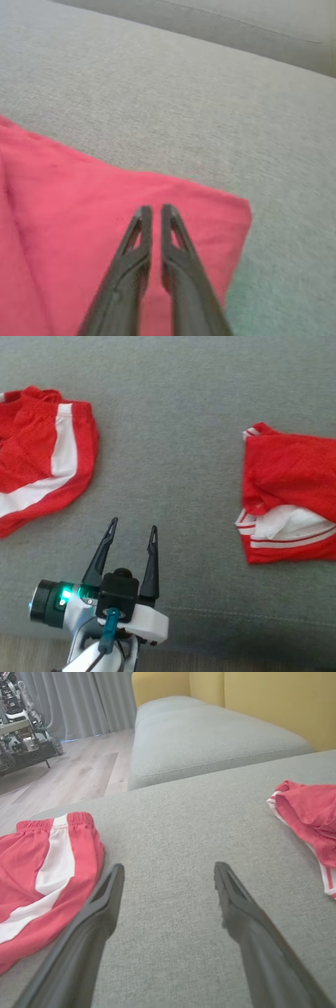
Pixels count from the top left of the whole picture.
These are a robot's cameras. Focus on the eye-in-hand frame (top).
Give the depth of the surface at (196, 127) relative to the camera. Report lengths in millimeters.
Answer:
About 249 millimeters from the camera.
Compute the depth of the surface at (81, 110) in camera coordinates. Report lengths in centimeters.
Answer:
Maybe 24.5 centimeters.
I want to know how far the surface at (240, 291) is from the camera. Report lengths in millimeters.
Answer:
Depth: 173 millimeters.
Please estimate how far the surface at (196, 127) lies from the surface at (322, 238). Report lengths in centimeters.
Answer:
About 12.8 centimeters, straight-line.
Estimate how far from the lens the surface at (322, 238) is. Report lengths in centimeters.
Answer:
The camera is 20.0 centimeters from the surface at (322, 238).
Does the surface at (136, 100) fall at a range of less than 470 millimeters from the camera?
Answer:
Yep.
